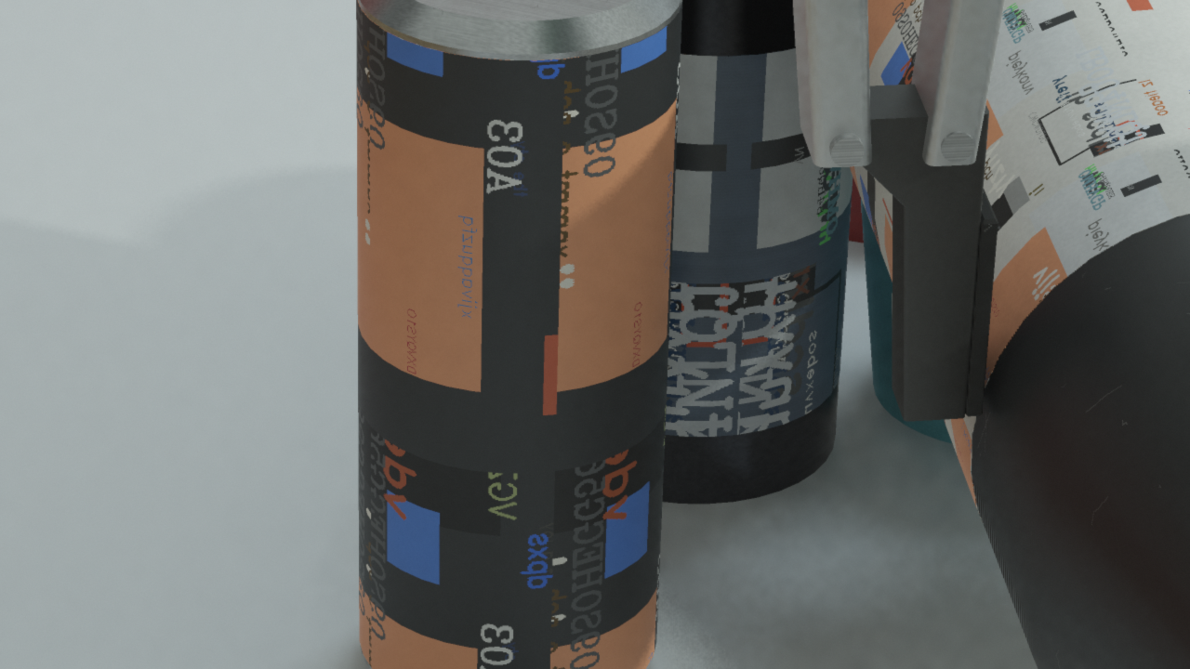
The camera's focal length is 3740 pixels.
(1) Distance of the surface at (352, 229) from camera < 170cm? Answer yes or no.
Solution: Yes.
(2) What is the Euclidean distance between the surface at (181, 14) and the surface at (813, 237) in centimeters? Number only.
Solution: 26.7
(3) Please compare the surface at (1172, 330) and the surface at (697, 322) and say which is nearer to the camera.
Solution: surface at (1172, 330)
